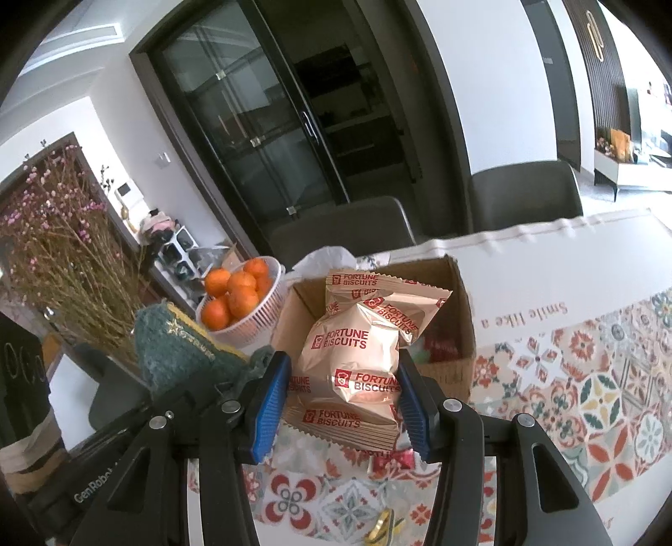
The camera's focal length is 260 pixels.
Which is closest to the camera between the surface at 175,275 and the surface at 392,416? surface at 392,416
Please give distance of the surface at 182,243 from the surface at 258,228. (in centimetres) 58.4
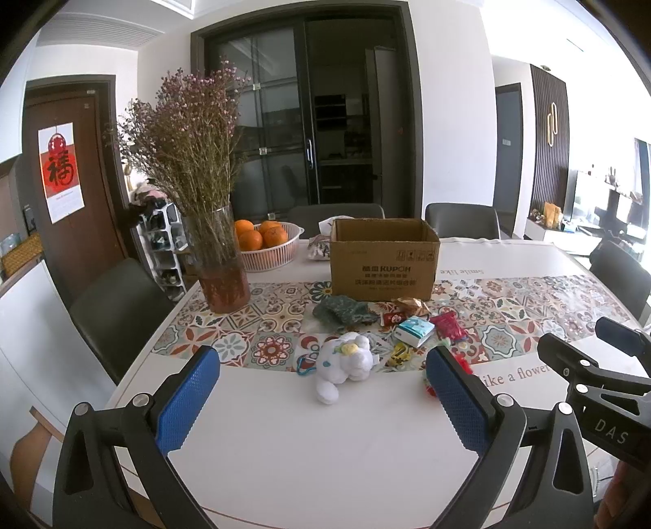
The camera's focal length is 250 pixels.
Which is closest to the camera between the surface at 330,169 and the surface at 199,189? surface at 199,189
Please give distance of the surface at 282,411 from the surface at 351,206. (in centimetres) 74.5
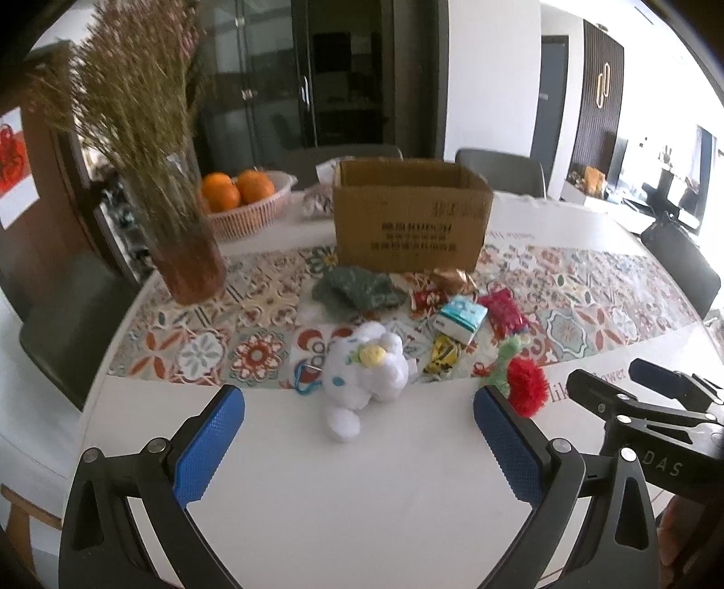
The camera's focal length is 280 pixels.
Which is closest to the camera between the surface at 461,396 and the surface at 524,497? surface at 524,497
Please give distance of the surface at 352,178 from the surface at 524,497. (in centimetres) 51.0
